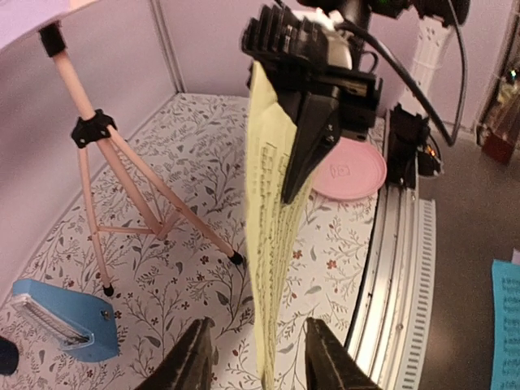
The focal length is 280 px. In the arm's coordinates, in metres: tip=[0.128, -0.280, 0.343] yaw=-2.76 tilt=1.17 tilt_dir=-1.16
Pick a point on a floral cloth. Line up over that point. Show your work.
Floral cloth: at (175, 280)
Where the gripper would land: (278, 378)
Offset right in the image ≈ -0.178 m
Offset up in the image ≈ 0.168 m
Image right, in the arm's axes = (cos(yaw), sin(yaw)) = (cos(-2.76), sin(-2.76)) = (-0.928, -0.372)
Image up, in the arm's axes = (-sin(yaw), cos(yaw)) = (0.372, -0.928)
Move = offset right * image right + offset up * image up = -0.178 * (-0.928, -0.372) + 0.168 * (0.372, -0.928) = (0.228, -0.090) m
Target = tip + move = (0.128, -0.280) + (0.228, -0.090) = (0.356, -0.370) m
Length of the move = sqrt(0.228^2 + (-0.090)^2) = 0.245 m
Already lined up (within 0.02 m)? 0.245 >= 0.02, so no
